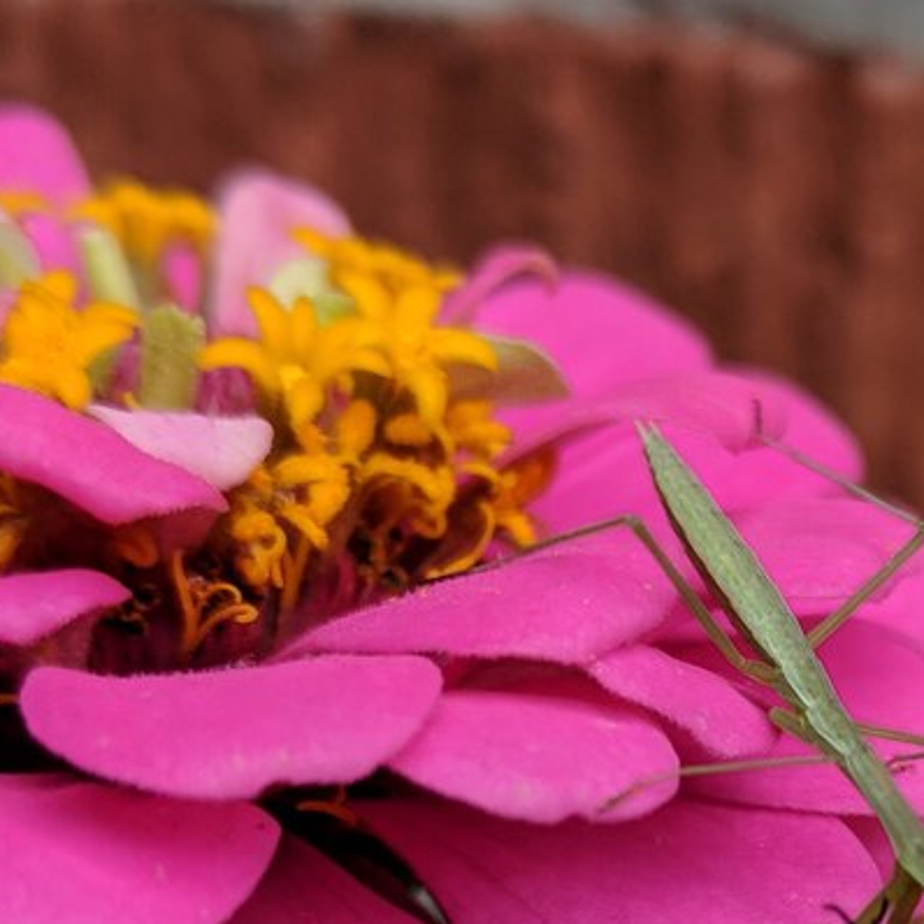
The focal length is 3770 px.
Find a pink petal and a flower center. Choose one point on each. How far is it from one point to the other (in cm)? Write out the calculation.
Pink petal: at (639, 915), depth ≈ 17.7 cm
Flower center: at (138, 342), depth ≈ 20.3 cm
Offset in the image plane ≈ 4.0 cm
Depth offset = 20.3 - 17.7 = 2.6 cm
Straight-line distance = sqrt(offset in the image plane^2 + depth offset^2) = sqrt(4.0^2 + 2.6^2) = 4.8 cm
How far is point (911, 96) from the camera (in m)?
0.287
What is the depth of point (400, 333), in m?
0.202
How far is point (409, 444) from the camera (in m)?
0.201
